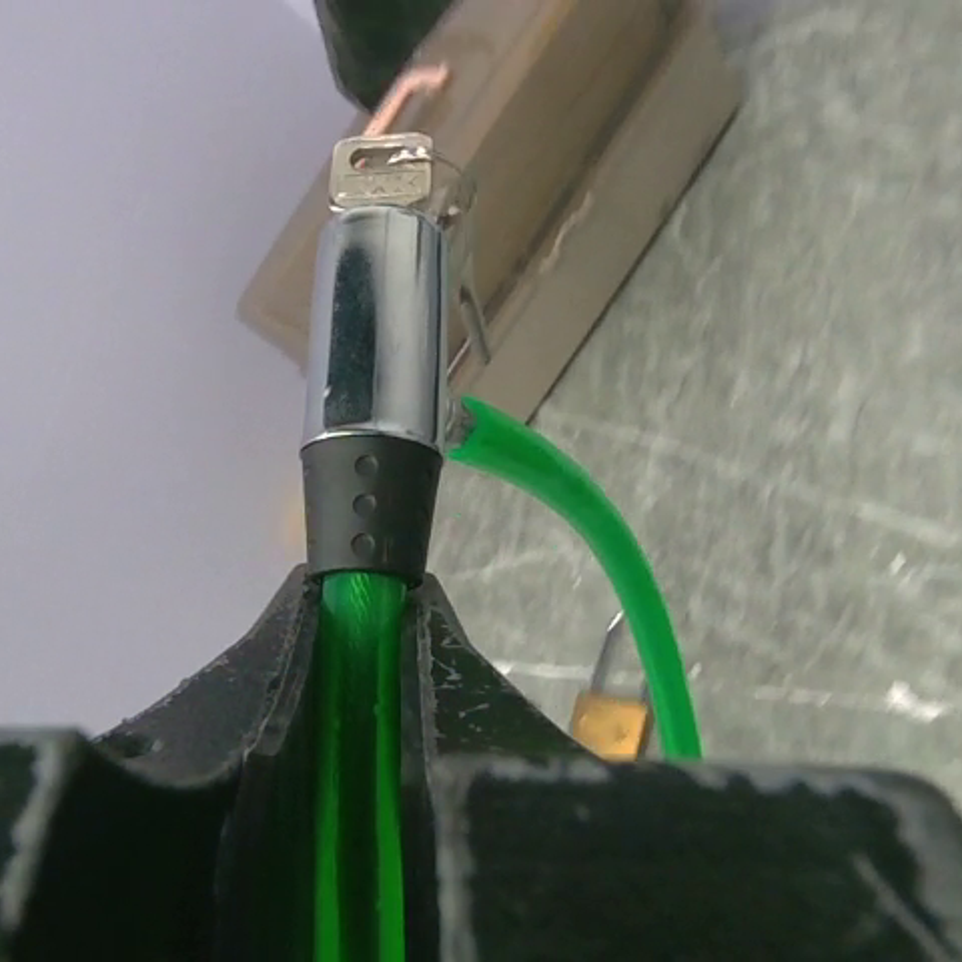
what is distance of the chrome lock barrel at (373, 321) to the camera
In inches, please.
Approx. 5 in.
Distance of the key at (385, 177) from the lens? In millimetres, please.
Approx. 142 mm.
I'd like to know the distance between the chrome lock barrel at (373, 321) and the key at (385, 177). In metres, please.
Approx. 0.03 m.
